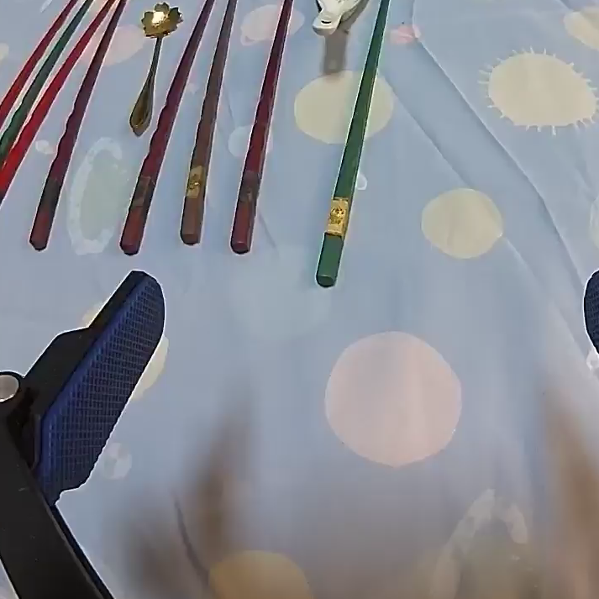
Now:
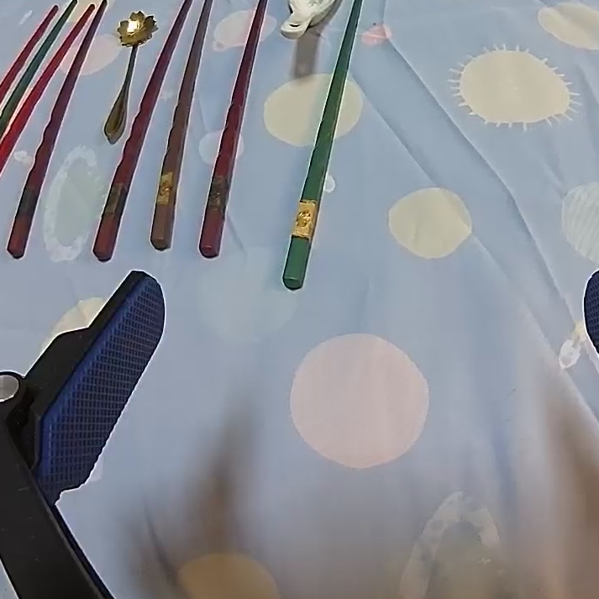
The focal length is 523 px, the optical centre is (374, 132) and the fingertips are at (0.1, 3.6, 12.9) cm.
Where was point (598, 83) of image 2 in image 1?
out of view
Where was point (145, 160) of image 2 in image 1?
[172, 153]
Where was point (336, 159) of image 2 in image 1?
[367, 157]
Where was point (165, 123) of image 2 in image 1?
[193, 116]
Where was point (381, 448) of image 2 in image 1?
[416, 445]
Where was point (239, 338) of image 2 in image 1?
[272, 335]
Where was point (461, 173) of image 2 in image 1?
[492, 175]
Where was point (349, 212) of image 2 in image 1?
[382, 211]
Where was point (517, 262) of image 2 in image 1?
[547, 264]
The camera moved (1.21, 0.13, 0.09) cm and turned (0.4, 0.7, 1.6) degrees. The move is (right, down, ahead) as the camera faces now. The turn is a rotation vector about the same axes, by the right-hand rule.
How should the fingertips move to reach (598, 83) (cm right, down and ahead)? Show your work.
Same point in image 1: out of view, so can't triangulate
Depth by eye ≈ 27.6 cm
Right of the camera ≈ 12.7 cm
Down from the camera ≈ -2.8 cm
From the fingertips = (right, down, depth) - fingertips = (12.7, -2.8, 27.6) - (0.1, 3.6, 12.9) = (12.6, -6.4, 14.7) cm
Would the fingertips close on that exact spot? no
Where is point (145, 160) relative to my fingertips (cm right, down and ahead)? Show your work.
Same point in image 1: (172, 153)
Lens distortion: too large to triangulate
Depth by eye ≈ 24.5 cm
Right of the camera ≈ -11.5 cm
Down from the camera ≈ 1.4 cm
From the fingertips = (right, down, depth) - fingertips = (-11.5, 1.4, 24.5) - (0.1, 3.6, 12.9) = (-11.6, -2.2, 11.6) cm
Would the fingertips close on that exact spot? no
